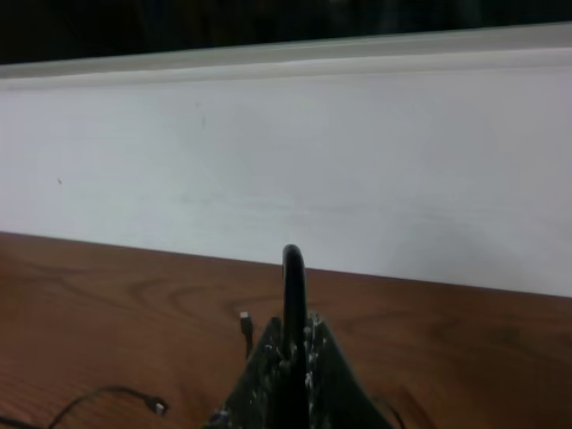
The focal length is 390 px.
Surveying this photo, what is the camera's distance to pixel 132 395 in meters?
0.57

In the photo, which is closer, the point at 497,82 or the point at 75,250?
the point at 497,82

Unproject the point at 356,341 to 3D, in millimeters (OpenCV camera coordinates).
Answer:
(106, 189, 575)

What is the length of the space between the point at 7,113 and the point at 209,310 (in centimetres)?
48.7

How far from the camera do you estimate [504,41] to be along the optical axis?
1.314 ft

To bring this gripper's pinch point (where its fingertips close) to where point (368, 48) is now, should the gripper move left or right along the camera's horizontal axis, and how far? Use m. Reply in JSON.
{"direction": "right", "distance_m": 0.096}

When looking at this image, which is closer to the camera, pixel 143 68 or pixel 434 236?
pixel 143 68

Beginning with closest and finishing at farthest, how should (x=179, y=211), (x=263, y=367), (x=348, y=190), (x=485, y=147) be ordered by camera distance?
(x=263, y=367) → (x=485, y=147) → (x=348, y=190) → (x=179, y=211)

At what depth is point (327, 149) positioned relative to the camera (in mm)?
528

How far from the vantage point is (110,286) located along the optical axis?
749 mm

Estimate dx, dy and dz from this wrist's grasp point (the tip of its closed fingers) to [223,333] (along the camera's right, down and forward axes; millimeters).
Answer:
(-101, 157, 530)

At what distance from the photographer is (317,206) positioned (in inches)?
23.63

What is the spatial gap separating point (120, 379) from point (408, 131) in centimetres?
55.2

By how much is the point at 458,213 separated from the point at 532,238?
4.16 inches

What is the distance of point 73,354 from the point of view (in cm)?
64.3

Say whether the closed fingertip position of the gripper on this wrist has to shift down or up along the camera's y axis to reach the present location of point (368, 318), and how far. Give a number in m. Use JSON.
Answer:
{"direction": "down", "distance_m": 0.128}

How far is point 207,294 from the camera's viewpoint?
0.69 metres

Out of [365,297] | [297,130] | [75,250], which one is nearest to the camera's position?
[297,130]

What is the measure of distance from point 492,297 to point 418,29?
0.41 metres

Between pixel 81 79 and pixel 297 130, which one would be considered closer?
pixel 297 130

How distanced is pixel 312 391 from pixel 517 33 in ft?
1.54

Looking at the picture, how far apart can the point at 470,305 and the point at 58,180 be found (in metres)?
0.77

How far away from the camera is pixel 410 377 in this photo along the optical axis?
1.712 ft

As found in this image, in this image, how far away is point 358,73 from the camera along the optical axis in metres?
0.45

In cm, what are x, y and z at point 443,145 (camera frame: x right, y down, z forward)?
(19.6, -8.5, 47.6)

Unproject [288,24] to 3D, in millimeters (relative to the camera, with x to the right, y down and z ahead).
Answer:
(4, -260, 525)

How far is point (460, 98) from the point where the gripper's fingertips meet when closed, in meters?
0.43
